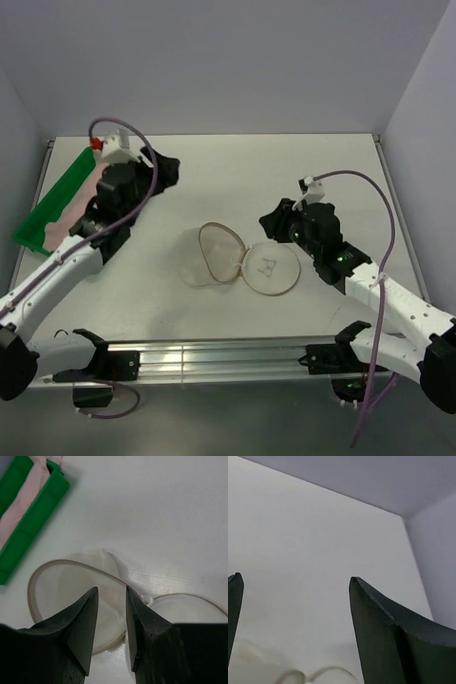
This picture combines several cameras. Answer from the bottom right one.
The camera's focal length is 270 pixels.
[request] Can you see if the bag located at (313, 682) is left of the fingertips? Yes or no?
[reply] No.
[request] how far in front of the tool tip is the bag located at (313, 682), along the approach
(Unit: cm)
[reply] 2.8 cm.
